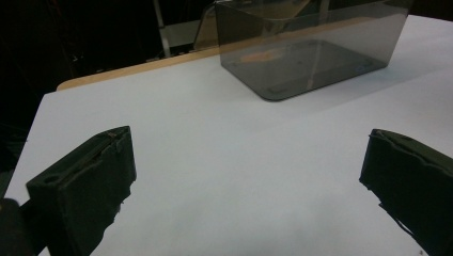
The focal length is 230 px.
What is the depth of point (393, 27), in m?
0.308
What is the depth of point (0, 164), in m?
1.089
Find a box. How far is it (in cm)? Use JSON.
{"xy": [299, 45], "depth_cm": 25.9}
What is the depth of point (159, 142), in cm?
24.8
